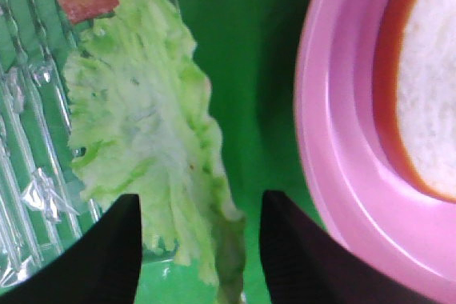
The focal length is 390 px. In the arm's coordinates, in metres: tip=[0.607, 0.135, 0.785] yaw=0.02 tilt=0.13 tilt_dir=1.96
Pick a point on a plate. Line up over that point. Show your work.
Plate: pixel (394, 226)
Where the gripper would land: (201, 162)
Error right in the picture ≈ 0.079 m
Error up in the picture ≈ -0.020 m
Picture right, in the arm's axes = (cos(yaw), sin(yaw)) = (cos(0.02), sin(0.02)) = (1.000, 0.020)
Picture up, in the arm's axes = (-sin(yaw), cos(yaw)) = (-0.020, 1.000)
Move = error right × picture right + error up × picture up = 0.079 × (1.000, 0.020) + (-0.020) × (-0.020, 1.000) = (0.079, -0.018) m
Goal = tip + move = (0.607, 0.135) + (0.079, -0.018) = (0.686, 0.117) m
Length of the move = √(0.079² + (-0.018)²) = 0.081 m
Lined up already (within 0.02 m)? 0.081 ≥ 0.02, so no
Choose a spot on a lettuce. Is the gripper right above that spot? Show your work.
Lettuce: pixel (147, 134)
Where the gripper would land: (201, 162)
Error right in the picture ≈ -0.022 m
Error up in the picture ≈ 0.014 m
Picture right, in the arm's axes = (cos(yaw), sin(yaw)) = (cos(0.02), sin(0.02)) = (1.000, 0.020)
Picture up, in the arm's axes = (-sin(yaw), cos(yaw)) = (-0.020, 1.000)
Move = error right × picture right + error up × picture up = -0.022 × (1.000, 0.020) + 0.014 × (-0.020, 1.000) = (-0.022, 0.014) m
Goal = tip + move = (0.607, 0.135) + (-0.022, 0.014) = (0.585, 0.149) m
Length of the move = √((-0.022)² + 0.014²) = 0.026 m
Lined up (within 0.02 m)? 0.026 ≥ 0.02, so no
